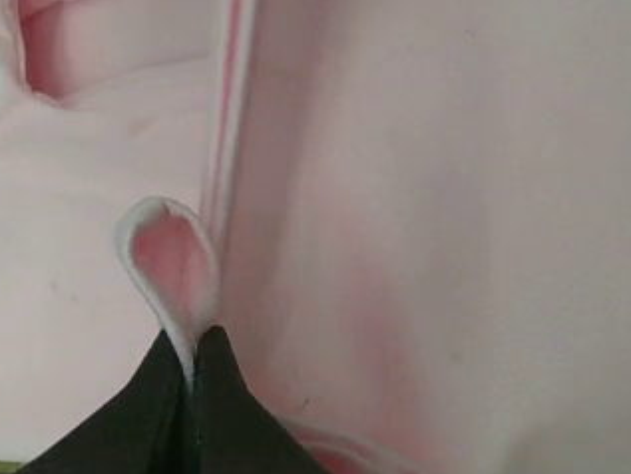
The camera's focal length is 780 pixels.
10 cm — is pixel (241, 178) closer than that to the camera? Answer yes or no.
no
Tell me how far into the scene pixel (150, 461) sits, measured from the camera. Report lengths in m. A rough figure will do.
0.08 m
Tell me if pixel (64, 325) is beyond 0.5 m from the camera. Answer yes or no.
no
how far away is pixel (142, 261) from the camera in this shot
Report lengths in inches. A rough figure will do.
6 in
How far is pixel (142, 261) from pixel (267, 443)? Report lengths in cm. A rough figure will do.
7 cm
